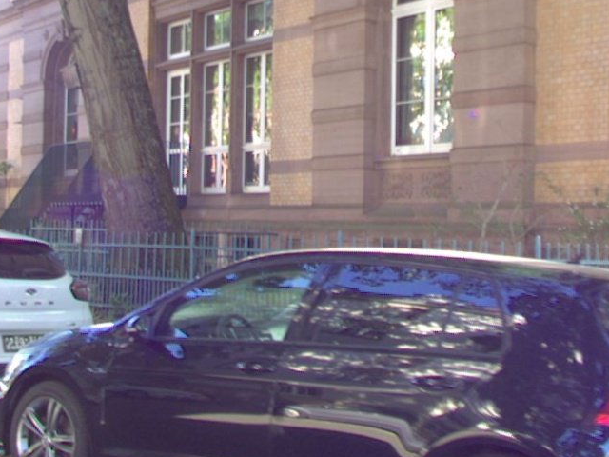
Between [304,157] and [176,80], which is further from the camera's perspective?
[176,80]

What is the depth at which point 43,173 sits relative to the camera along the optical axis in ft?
63.7

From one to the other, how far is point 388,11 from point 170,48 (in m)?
6.38

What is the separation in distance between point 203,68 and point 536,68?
7.90 meters

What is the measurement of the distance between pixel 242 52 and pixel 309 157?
302 centimetres

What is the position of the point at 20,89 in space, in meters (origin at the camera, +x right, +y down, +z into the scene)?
(-7.24, -3.42, 23.72)

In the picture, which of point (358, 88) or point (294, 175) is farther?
point (294, 175)

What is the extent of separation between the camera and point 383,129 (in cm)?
1445

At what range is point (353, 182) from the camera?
14496 mm

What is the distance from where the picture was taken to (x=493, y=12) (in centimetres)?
1257

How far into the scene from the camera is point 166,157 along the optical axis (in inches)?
471

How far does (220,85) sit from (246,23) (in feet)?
4.28

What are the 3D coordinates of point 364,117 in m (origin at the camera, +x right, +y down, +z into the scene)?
(0.90, -1.63, 14.33)

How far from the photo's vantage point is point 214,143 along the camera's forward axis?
18142mm

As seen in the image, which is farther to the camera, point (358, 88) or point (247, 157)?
point (247, 157)

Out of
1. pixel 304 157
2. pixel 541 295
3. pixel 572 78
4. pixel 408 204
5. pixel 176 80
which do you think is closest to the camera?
pixel 541 295

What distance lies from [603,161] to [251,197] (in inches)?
275

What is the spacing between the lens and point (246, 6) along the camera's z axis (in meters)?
17.4

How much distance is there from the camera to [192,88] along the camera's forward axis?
60.2 ft

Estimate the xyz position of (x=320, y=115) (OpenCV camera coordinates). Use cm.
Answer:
(24, -173, 1498)

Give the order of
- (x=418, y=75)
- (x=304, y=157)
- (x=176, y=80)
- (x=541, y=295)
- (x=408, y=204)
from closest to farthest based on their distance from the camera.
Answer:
(x=541, y=295)
(x=408, y=204)
(x=418, y=75)
(x=304, y=157)
(x=176, y=80)

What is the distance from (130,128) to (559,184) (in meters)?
5.18

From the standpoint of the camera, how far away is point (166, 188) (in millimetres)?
11841
